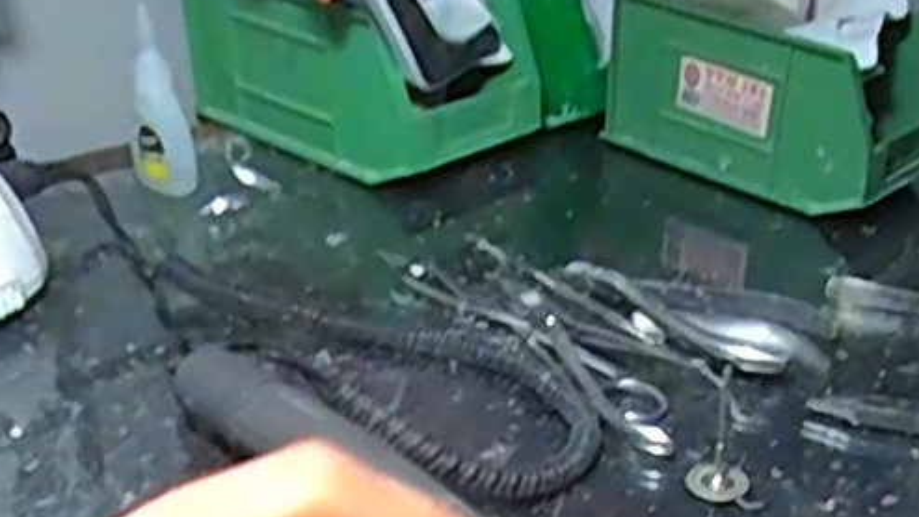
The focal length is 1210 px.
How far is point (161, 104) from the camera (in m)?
0.556
